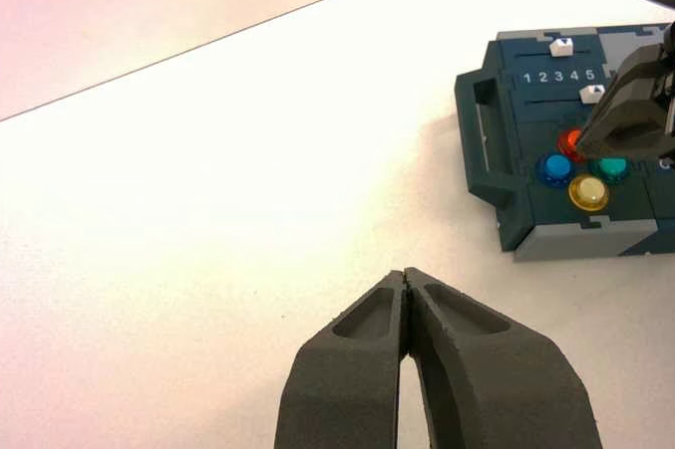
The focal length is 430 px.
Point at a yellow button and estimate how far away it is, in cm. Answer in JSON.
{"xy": [586, 189], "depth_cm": 35.7}
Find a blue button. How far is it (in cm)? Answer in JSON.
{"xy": [554, 169], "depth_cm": 36.5}
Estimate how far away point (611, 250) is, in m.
0.404
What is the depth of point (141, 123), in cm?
51.3
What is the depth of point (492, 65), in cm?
42.8
